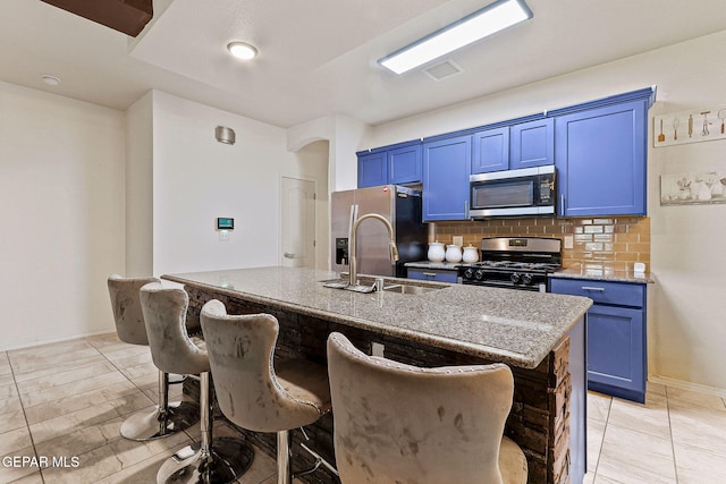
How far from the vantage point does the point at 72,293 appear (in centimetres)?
394

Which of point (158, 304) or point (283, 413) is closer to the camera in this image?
point (283, 413)

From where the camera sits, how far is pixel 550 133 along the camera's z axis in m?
3.10

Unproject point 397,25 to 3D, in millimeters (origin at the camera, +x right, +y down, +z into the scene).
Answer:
(200, -1250, 1989)

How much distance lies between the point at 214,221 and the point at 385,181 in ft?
7.04

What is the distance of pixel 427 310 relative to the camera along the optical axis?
130 cm

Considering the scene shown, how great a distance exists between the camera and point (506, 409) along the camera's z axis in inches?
28.2

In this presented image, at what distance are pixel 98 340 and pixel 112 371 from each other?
1.16m

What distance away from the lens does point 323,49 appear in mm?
2268

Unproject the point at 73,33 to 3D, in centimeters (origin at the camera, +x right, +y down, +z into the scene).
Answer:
(-223, -161, 265)

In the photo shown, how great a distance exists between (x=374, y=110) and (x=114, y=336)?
4.11 meters

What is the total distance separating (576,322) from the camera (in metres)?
1.32

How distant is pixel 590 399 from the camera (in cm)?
256

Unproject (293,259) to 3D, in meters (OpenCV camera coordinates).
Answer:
(-1.05, 0.26, 5.17)

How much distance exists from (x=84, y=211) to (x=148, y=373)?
226 centimetres

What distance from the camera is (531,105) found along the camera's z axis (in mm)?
3494

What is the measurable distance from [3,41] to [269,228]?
2.94 meters

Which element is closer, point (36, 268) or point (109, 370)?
point (109, 370)

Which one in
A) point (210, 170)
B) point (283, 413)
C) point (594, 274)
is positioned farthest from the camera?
point (210, 170)

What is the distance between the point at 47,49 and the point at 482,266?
164 inches

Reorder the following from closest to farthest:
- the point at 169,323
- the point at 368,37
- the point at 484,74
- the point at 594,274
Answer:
the point at 169,323
the point at 368,37
the point at 594,274
the point at 484,74

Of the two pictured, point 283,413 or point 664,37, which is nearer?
point 283,413

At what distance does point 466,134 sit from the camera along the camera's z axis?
3.59m
